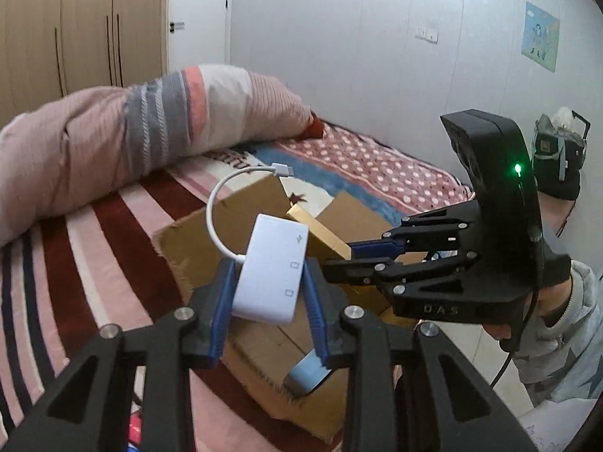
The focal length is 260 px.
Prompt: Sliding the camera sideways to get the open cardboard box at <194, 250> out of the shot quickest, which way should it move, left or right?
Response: right

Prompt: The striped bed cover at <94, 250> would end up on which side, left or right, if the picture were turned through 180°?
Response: right

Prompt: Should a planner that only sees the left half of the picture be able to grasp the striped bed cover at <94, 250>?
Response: yes

